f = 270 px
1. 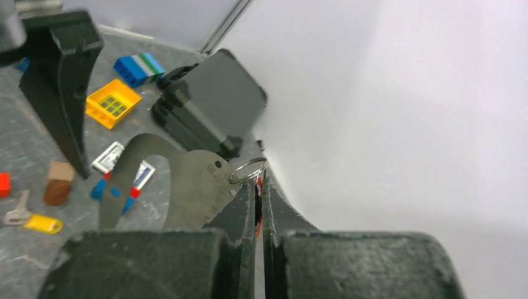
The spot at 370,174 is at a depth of 27.1 inches.
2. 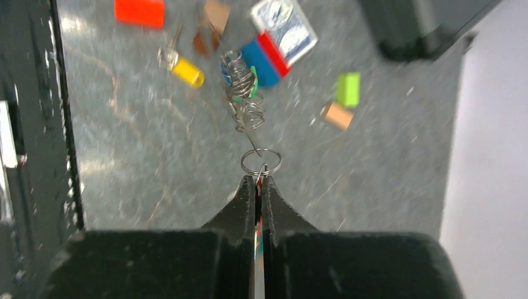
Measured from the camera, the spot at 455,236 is 24.6 inches away.
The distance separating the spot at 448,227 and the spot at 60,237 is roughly 29.7 inches.
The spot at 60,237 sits 12.7 inches from the camera.
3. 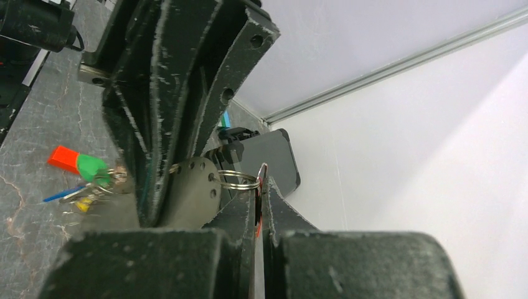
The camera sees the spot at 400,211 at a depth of 28.1 inches.
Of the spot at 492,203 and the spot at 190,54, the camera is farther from the spot at 492,203.
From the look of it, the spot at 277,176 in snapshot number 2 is 16.9 inches from the camera.
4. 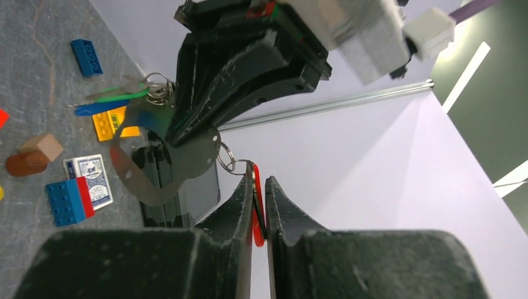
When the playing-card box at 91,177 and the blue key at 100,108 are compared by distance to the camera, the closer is the blue key.
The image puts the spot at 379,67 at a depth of 4.9 inches.
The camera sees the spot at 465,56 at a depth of 93.0 inches.
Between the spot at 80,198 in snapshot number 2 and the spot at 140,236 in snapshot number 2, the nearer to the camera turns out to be the spot at 140,236 in snapshot number 2.
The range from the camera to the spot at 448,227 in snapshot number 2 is 24.8 inches.
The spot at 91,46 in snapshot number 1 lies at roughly 5.3 inches from the camera.
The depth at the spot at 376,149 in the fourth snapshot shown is 35.8 inches.
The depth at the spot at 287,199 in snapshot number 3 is 37.1 inches.
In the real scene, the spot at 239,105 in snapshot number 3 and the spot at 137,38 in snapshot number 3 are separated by 33.2 inches, point to point.
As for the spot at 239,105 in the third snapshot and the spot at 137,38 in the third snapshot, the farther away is the spot at 239,105 in the third snapshot.
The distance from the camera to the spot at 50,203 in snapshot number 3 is 16.3 inches.
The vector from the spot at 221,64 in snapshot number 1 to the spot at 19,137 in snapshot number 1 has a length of 18.4 inches.
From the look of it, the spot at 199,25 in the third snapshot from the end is 13.3 inches from the camera.
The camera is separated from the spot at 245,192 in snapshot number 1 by 4.6 inches.
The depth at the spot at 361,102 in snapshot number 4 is 39.8 inches.
